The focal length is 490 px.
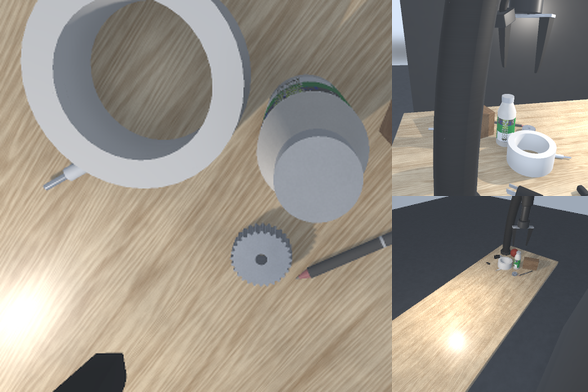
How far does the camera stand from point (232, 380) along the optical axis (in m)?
0.350

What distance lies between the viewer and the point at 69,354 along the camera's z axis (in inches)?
14.37

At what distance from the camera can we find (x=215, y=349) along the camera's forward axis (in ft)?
1.129

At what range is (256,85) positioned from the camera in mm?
282

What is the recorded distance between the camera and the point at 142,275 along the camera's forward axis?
334 millimetres

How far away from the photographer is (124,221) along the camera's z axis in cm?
32.4

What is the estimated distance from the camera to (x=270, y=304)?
1.066 ft

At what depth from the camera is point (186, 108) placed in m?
0.293
